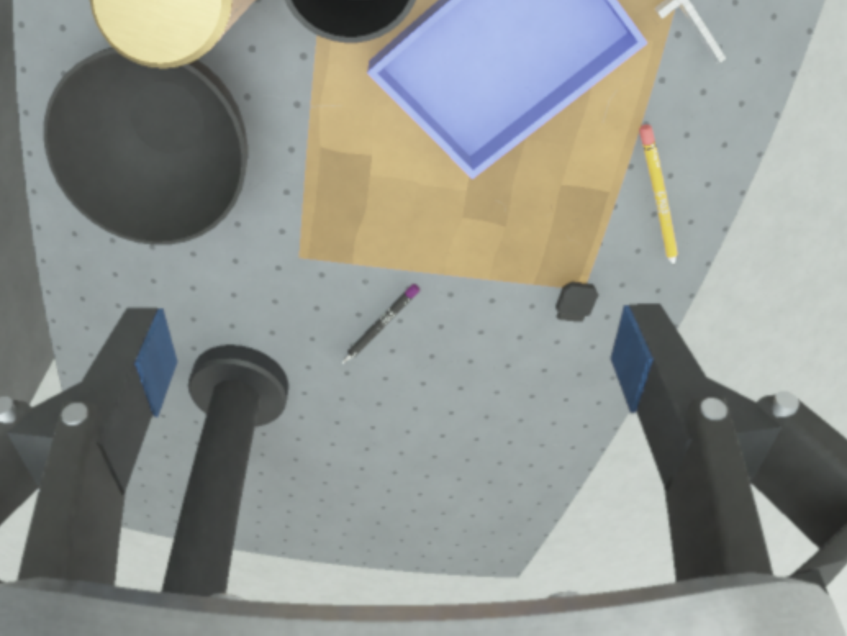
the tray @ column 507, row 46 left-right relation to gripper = Right
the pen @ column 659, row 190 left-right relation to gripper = Right
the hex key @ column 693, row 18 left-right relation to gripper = Right
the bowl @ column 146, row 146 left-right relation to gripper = Left
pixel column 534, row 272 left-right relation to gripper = Right
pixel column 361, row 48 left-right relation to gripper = Left
